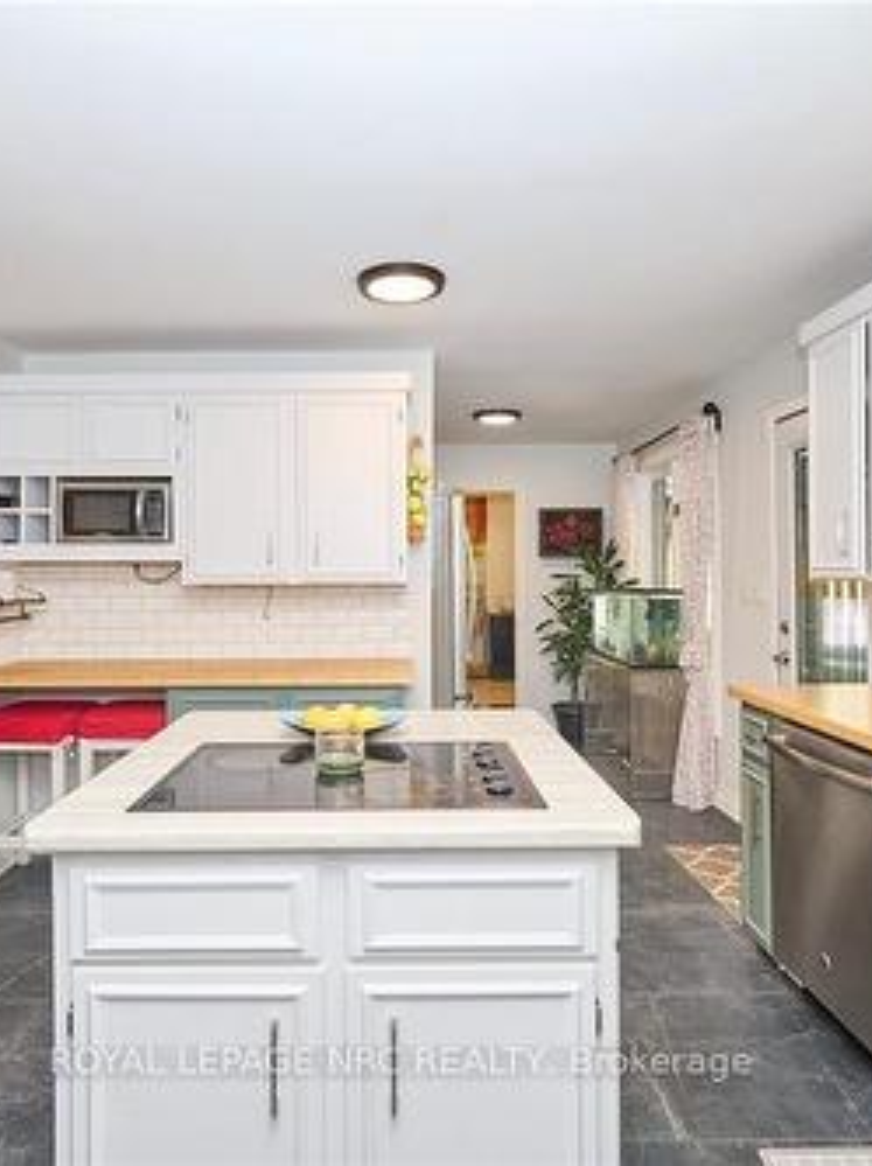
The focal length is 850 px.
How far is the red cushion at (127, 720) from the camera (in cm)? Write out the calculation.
Edge pixels: (78, 720), (167, 720)
Real size ≈ 37.9 cm
Apparent size = 167 − 78 = 89 px
Depth = focal length × real size / apparent size = 850 × 37.9 / 89 = 362.0 cm
